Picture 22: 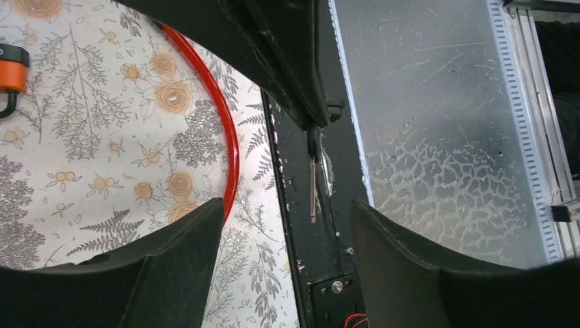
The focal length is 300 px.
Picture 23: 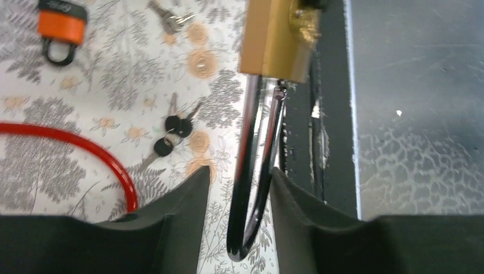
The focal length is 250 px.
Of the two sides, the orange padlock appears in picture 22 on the left.
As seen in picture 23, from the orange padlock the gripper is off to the right.
